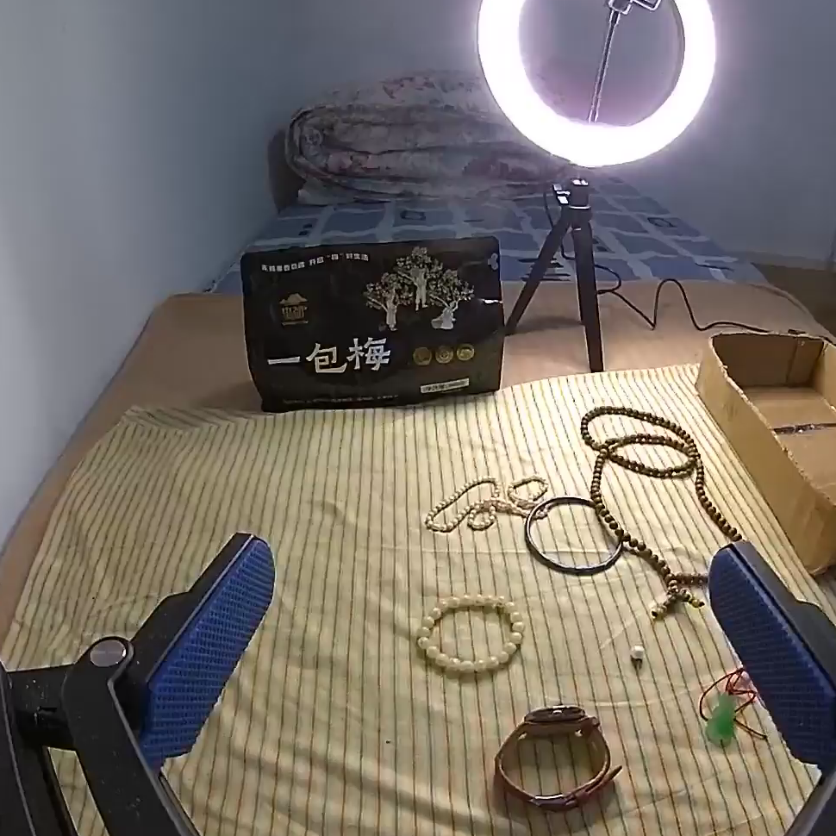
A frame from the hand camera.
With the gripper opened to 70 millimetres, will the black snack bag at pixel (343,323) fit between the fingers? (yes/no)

no

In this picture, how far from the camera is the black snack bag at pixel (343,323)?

roughly 45.8 centimetres

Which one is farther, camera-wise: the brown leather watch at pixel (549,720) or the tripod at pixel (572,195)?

the tripod

